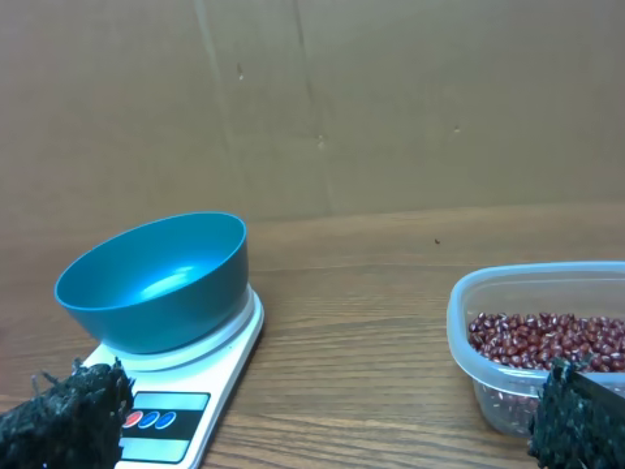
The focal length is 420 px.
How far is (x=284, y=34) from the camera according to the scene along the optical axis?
0.560 metres

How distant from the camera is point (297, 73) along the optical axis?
57.7cm

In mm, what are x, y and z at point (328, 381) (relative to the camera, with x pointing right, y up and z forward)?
(14, -120, 347)

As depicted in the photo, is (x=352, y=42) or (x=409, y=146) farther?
(x=409, y=146)

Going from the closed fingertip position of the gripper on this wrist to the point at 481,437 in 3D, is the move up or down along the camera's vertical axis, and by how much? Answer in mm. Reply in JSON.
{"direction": "down", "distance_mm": 100}

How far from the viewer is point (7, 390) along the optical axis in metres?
0.421

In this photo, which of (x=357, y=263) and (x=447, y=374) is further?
(x=357, y=263)

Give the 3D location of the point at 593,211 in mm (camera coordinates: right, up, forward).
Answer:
(355, 29, 509)

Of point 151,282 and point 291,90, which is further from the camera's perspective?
point 291,90

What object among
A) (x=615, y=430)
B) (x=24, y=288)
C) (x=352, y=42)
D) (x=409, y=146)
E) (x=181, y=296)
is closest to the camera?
(x=615, y=430)

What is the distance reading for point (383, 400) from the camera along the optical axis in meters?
0.318

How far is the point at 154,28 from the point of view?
601mm

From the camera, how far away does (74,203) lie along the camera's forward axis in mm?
774

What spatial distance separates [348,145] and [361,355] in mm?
330

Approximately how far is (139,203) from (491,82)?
581 millimetres

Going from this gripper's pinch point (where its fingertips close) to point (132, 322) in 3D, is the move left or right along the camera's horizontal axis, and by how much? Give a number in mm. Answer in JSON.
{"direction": "left", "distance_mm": 140}

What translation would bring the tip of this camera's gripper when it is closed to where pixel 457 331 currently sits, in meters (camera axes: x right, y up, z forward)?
(0.086, -0.027, 0.168)

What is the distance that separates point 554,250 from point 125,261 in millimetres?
457

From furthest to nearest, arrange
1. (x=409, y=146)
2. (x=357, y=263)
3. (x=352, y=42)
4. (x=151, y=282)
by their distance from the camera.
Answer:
1. (x=409, y=146)
2. (x=352, y=42)
3. (x=357, y=263)
4. (x=151, y=282)

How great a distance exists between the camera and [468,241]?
50.3cm

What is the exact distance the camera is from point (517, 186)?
561mm

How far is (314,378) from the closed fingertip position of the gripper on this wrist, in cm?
27.3

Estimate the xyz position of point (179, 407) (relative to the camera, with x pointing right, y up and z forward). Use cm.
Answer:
(-10.1, -13.1, 32.7)

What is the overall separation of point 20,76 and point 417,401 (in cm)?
75.8

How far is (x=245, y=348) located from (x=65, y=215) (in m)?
0.586

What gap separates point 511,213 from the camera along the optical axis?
0.549 metres

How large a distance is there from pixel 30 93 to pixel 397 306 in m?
0.674
